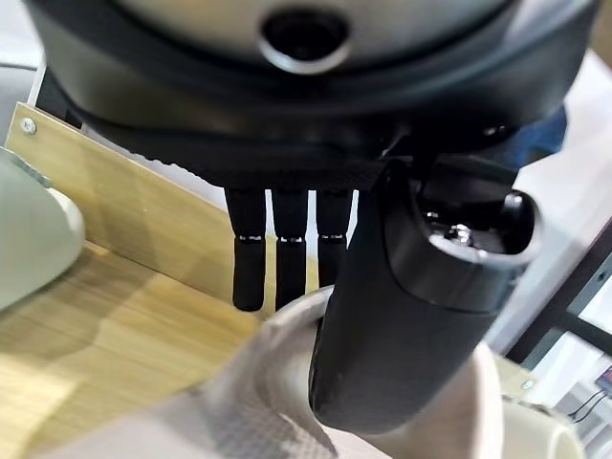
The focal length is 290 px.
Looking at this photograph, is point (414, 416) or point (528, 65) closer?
point (528, 65)

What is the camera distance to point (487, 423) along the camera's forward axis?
9.8 cm

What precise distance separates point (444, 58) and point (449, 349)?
0.179ft

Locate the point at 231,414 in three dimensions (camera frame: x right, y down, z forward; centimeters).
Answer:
(-3.4, 6.7, 11.3)

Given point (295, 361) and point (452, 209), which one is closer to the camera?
point (452, 209)

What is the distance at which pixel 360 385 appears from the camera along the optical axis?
76mm

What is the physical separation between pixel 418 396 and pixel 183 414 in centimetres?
9.7

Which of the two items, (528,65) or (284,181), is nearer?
(528,65)

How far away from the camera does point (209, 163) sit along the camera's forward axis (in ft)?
0.203

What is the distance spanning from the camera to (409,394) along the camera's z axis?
0.073 meters

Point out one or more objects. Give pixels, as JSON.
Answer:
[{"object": "beige slipper", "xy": [258, 411]}]

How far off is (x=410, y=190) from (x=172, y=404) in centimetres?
13.0

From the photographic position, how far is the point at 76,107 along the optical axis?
0.054 metres

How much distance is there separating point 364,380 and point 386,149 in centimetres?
5.6

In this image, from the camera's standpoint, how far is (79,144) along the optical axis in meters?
0.241

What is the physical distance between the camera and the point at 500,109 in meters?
0.050

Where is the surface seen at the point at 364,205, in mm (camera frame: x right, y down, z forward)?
(10, -8, 63)

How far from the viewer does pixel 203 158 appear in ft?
0.199
